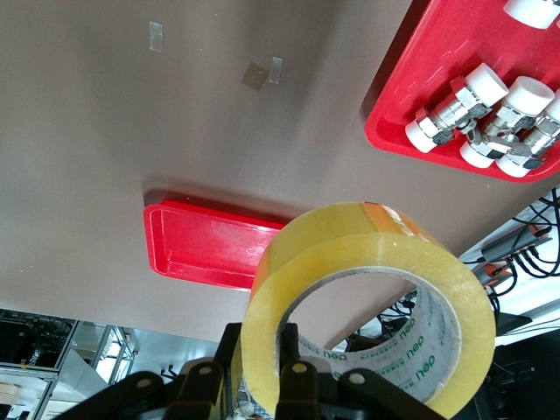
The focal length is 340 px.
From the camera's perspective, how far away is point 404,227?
0.136 metres

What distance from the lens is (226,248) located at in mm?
689

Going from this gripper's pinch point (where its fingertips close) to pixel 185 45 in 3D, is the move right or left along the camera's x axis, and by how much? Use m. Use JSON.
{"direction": "left", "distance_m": 0.094}

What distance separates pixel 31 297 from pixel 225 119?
38.60 inches

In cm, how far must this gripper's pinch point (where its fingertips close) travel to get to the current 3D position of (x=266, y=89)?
31.6

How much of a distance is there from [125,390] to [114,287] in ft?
3.006

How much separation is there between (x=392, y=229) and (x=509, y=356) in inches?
39.70

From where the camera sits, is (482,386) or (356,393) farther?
(482,386)

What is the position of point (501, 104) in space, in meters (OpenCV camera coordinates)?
(0.235, -0.117, 0.360)

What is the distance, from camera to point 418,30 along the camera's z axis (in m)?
0.315

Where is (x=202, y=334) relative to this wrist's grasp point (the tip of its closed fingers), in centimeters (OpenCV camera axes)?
(-27.2, 36.4, 102.8)

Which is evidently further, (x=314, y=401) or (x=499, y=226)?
(x=499, y=226)

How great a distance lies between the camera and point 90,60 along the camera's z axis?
38.8 cm

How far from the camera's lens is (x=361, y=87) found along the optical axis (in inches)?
15.27

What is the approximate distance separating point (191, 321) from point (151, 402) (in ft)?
3.464

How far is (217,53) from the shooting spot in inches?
14.55

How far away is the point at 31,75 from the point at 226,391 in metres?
0.467

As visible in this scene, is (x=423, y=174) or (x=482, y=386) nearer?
(x=423, y=174)

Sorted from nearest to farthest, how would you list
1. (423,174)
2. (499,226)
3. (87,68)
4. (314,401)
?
1. (314,401)
2. (87,68)
3. (423,174)
4. (499,226)

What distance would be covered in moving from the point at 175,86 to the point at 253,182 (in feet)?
0.606

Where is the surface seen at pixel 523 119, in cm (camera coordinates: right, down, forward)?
(25.7, -10.1, 35.9)

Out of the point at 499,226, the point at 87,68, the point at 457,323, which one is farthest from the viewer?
the point at 499,226

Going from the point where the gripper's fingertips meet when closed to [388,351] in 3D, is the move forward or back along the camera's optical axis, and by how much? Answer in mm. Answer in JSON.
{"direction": "forward", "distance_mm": 26}

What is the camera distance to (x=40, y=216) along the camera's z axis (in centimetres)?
66.0

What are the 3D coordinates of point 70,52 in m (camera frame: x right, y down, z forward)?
(-0.241, -0.184, 0.381)

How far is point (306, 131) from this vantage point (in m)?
0.446

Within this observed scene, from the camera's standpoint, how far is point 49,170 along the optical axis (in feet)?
1.795
